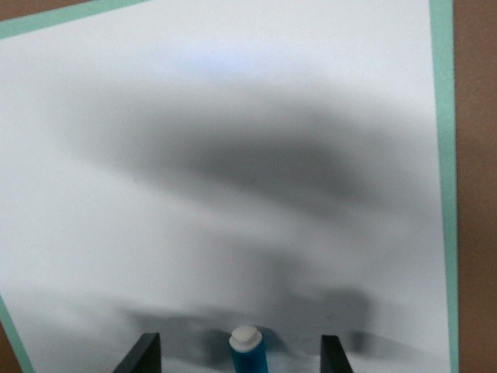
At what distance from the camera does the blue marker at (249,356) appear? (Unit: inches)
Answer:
6.2 inches
